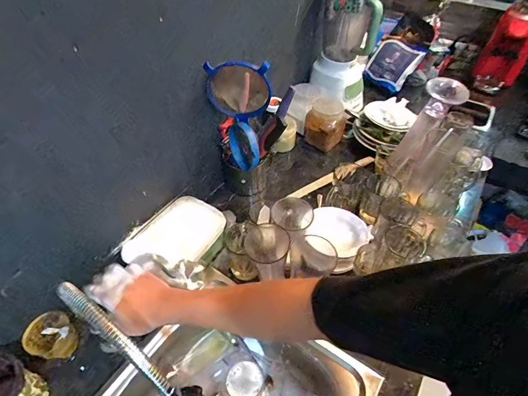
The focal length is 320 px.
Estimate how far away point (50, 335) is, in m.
0.54
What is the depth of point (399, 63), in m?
1.13
